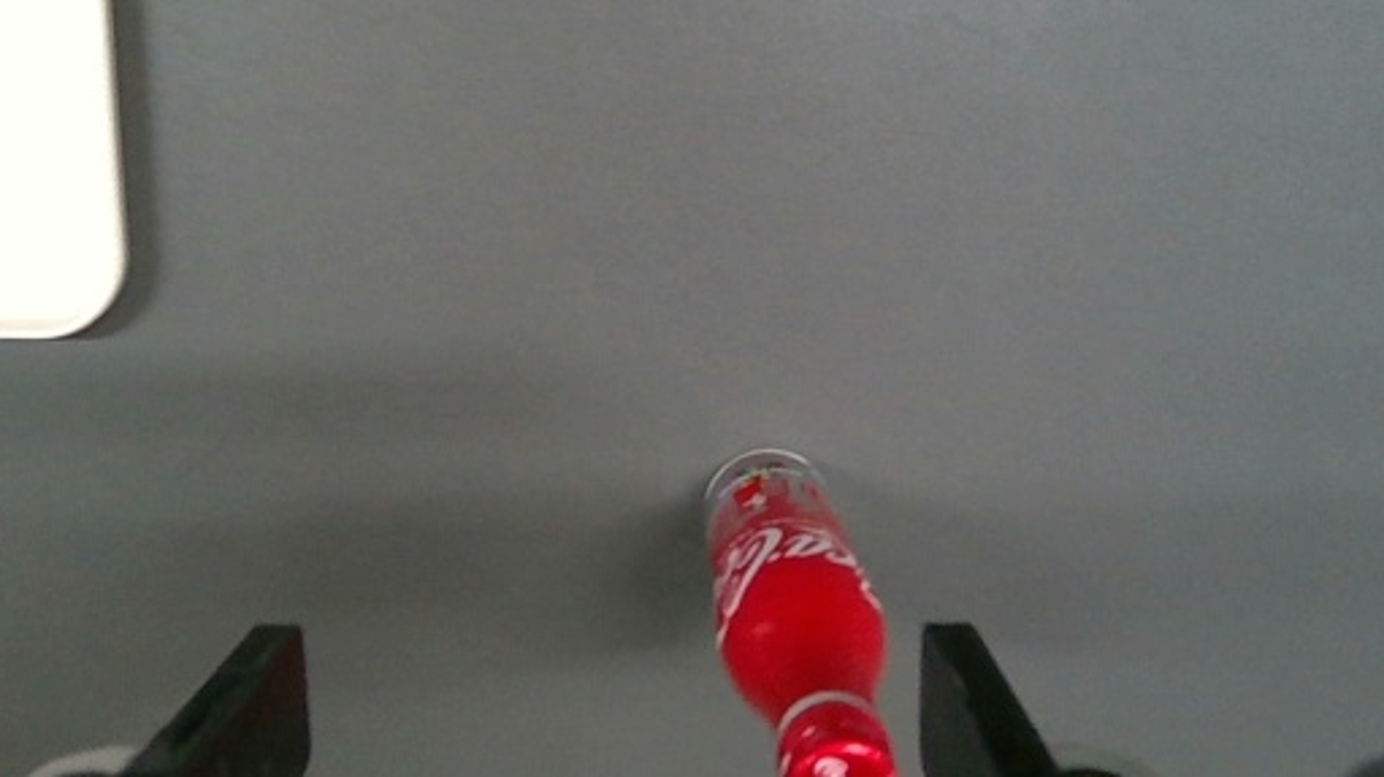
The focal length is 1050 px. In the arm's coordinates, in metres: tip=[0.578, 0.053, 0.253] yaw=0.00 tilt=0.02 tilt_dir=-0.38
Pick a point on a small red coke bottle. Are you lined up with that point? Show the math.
Small red coke bottle: at (797, 607)
Going straight down, the gripper lands at: (635, 330)
Gap right in the picture ≈ 0.047 m
Gap up in the picture ≈ -0.060 m
Picture right, in the arm's axes = (cos(yaw), sin(yaw)) = (cos(0.00), sin(0.00)) = (1.000, 0.000)
Picture up, in the arm's axes = (-sin(yaw), cos(yaw)) = (0.000, 1.000)
Move = gap right · picture right + gap up · picture up = 0.047 · (1.000, 0.000) + (-0.060) · (0.000, 1.000) = (0.047, -0.060) m
New position = tip + move = (0.578, 0.053) + (0.047, -0.060) = (0.625, -0.007) m
Distance to move = √(0.047² + (-0.060)²) = 0.076 m
Lined up (within 0.02 m)? 0.076 ≥ 0.02, so no
